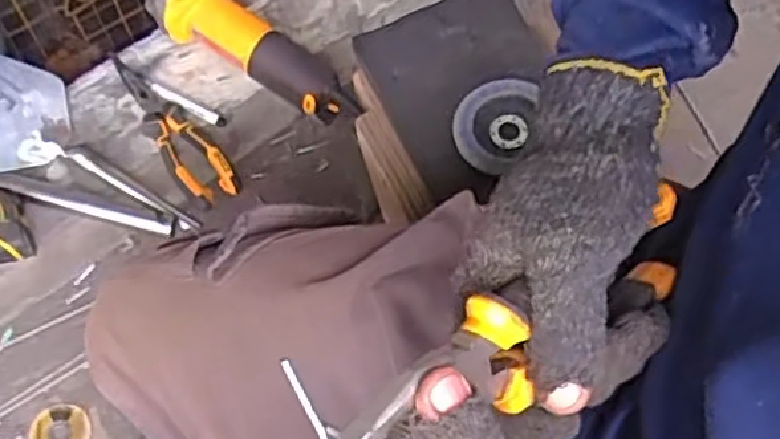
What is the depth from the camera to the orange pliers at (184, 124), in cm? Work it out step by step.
Edges: (124, 60), (206, 207)
Actual size across the line of sight ≈ 17.6 cm
Size in the image = √((206 - 124)² + (207 - 60)²) = 168 px
Focal length ≈ 830 px
Distance from the camera = focal length × actual size / size in the image = 830 × 17.6 / 168 = 87.0 cm
